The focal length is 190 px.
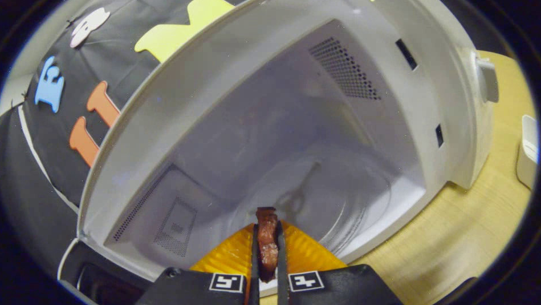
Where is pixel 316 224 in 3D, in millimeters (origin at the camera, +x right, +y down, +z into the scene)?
(56, 97, 200)

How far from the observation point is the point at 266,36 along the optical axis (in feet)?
0.20

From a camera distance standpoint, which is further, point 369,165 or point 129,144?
point 369,165

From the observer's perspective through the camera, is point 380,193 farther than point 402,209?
Yes

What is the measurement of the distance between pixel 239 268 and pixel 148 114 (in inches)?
3.76

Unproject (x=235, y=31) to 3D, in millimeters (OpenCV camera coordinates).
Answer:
(-13, -56, 59)

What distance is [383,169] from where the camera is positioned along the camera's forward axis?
7.41 inches

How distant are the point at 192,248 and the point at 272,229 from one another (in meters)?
0.17

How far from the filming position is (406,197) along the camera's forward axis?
0.475ft

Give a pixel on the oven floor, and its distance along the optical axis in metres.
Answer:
[349, 199], 0.196 metres

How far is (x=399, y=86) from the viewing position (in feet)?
0.28

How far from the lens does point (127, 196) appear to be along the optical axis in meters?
0.08

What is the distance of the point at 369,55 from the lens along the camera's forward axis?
83 mm

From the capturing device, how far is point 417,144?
0.11 metres

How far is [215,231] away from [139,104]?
0.27 meters

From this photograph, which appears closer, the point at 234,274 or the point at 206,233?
the point at 234,274

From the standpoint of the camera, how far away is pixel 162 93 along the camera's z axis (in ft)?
0.21

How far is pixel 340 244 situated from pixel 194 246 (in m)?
0.19
